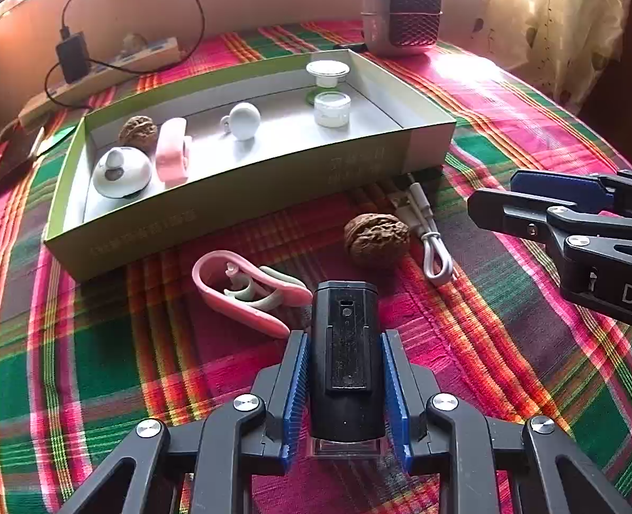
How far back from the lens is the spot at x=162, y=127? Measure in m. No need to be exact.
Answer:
0.19 metres
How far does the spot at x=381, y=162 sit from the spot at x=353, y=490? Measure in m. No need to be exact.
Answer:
0.16 metres
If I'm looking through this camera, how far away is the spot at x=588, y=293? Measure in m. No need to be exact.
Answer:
0.07 metres
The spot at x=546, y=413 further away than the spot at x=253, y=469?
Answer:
yes
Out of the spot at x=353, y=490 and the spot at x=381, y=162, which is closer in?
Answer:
the spot at x=353, y=490
